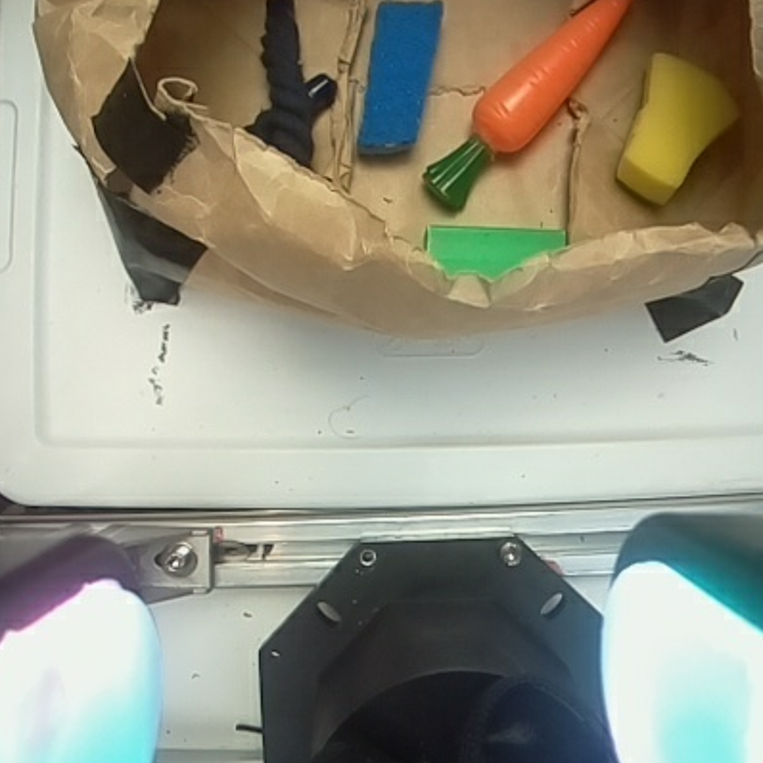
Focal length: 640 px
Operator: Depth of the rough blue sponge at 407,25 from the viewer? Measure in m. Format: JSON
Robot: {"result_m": 0.268}
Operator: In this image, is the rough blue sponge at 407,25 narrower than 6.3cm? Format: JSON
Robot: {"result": true}
